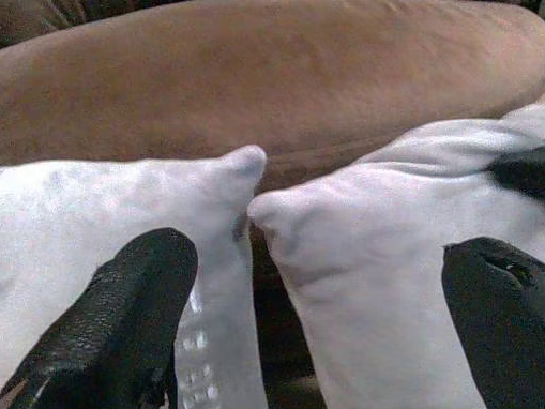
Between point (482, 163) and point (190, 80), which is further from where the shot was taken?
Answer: point (190, 80)
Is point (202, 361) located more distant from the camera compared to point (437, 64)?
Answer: no
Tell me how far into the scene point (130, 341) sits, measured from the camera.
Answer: approx. 0.067 metres
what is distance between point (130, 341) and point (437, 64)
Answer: approx. 0.377 metres
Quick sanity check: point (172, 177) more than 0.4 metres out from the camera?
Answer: no
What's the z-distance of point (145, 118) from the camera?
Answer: approx. 0.351 metres
